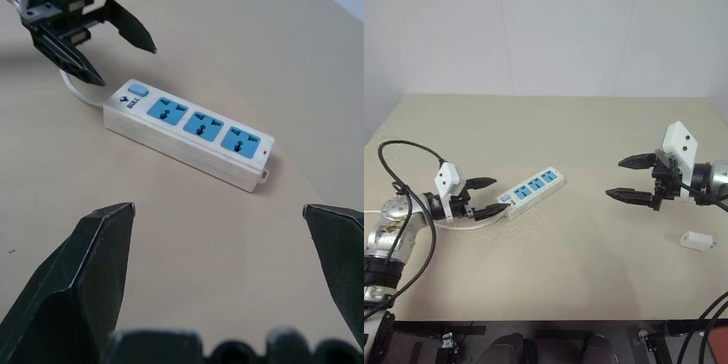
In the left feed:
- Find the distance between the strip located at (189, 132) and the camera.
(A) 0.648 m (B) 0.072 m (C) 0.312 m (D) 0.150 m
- C
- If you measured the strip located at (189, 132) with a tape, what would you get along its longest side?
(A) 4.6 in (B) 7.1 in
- B
